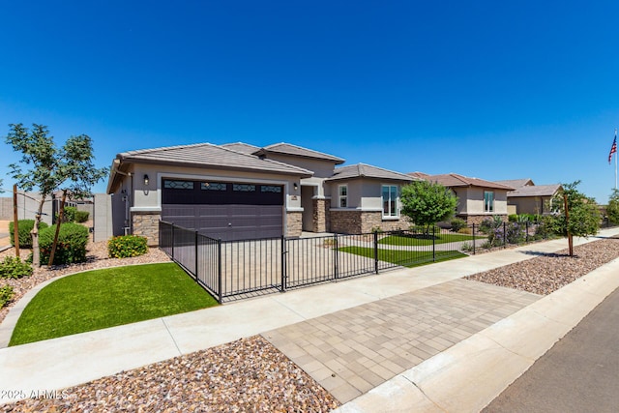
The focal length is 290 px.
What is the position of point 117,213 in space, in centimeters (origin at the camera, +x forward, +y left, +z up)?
(1444, 972, -34)

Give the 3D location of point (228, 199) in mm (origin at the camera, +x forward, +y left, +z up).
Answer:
(13875, 3930, 329)

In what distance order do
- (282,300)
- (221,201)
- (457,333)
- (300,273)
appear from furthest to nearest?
(221,201) > (300,273) > (282,300) > (457,333)

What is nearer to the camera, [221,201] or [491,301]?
[491,301]

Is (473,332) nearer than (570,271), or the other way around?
(473,332)

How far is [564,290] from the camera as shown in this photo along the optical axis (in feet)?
23.2

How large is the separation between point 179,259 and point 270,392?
7.72 meters

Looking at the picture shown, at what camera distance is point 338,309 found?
5652mm

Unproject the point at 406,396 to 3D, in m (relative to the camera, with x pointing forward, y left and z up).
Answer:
(3.12, -1.06, -2.07)

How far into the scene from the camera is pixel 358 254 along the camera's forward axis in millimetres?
11188

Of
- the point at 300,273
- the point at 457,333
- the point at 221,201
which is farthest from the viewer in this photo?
the point at 221,201

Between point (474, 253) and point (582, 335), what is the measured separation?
7509 millimetres

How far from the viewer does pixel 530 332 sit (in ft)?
15.7

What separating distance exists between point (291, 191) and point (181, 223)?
585 centimetres

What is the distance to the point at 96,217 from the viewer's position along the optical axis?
14.2 m

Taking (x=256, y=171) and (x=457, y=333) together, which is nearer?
(x=457, y=333)

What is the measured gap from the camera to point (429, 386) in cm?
330

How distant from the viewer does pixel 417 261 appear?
10195mm

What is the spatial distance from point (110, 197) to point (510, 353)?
16648 millimetres

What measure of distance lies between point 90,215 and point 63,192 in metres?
26.9

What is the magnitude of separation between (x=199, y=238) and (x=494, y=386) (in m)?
8.38

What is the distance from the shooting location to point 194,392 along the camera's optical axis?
303 cm

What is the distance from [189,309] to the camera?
18.2 ft
